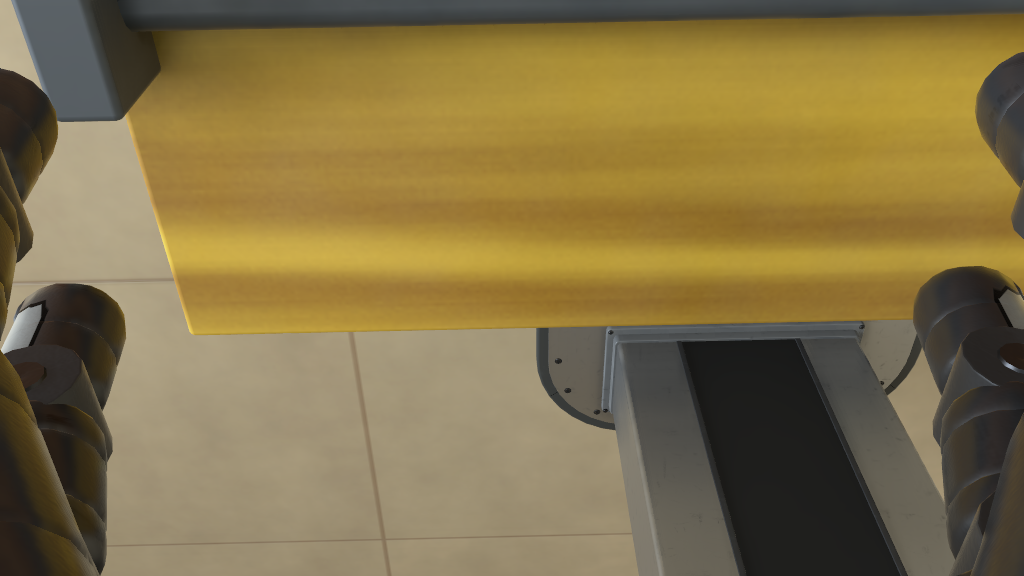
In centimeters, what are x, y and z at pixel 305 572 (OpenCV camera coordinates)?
(-39.6, 54.5, 165.5)

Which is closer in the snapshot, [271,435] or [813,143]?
[813,143]

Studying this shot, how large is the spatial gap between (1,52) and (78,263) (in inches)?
12.19

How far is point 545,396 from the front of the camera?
1.397 meters

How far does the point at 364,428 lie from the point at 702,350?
671 mm

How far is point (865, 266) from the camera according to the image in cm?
25.2

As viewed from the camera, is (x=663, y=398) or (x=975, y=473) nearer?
(x=975, y=473)

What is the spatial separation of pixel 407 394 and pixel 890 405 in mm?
748

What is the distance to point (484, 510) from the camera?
5.114 ft

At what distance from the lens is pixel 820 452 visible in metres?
0.843

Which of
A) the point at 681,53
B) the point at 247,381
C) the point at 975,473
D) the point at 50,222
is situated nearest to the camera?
the point at 975,473

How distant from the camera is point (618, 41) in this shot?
0.694 ft

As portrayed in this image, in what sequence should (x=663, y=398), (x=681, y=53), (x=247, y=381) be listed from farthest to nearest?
1. (x=247, y=381)
2. (x=663, y=398)
3. (x=681, y=53)

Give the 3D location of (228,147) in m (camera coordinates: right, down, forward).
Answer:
(-0.074, -0.037, 0.226)

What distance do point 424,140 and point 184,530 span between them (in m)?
1.544

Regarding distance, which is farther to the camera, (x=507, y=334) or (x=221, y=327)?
(x=507, y=334)

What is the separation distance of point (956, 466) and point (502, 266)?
6.04 inches

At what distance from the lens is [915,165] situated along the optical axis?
0.765 ft

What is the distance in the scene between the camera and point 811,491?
0.804m

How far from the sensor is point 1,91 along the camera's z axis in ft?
0.378

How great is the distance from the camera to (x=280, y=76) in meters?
0.215

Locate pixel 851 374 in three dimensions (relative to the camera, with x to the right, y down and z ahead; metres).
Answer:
(0.367, 0.094, 0.935)

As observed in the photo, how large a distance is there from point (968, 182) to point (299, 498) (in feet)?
4.741
